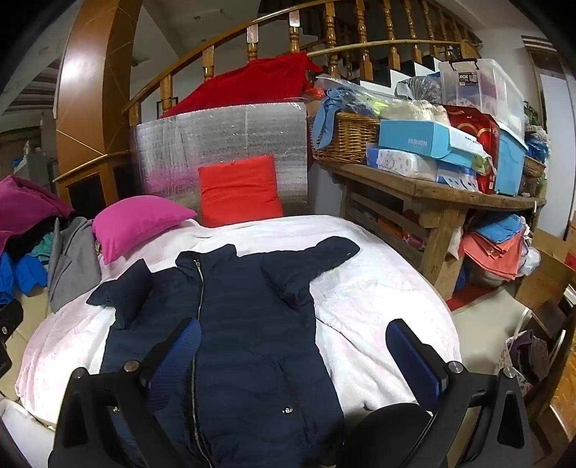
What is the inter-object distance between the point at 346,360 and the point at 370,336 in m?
0.078

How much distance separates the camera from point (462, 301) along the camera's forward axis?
95.6 centimetres

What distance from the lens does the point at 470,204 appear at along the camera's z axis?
0.581m

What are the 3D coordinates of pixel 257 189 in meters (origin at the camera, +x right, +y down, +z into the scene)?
(-0.151, -0.220, 1.080)

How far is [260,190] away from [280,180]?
0.630 feet

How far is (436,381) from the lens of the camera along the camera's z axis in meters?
0.054

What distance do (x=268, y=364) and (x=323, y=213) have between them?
1.163 metres

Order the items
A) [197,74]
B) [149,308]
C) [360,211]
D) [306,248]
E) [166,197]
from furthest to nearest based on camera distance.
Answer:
1. [197,74]
2. [360,211]
3. [166,197]
4. [306,248]
5. [149,308]

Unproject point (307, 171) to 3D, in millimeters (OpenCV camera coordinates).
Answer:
(115, -368, 1270)

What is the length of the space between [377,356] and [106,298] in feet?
2.022

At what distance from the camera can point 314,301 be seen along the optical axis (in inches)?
17.74

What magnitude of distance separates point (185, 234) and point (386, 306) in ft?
2.419

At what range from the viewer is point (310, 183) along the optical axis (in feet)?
4.288

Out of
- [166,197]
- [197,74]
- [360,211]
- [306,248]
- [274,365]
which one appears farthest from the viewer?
[197,74]

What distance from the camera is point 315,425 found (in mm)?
227

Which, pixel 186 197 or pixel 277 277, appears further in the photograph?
pixel 186 197

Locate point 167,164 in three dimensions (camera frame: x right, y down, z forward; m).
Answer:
(-0.660, -0.395, 1.060)

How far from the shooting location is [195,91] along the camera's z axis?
3.099 ft

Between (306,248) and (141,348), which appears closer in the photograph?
(141,348)

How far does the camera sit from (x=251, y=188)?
3.533 feet

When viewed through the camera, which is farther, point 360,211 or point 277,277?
point 360,211

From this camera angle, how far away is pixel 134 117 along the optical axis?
3.056ft

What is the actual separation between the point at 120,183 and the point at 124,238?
56.1 centimetres
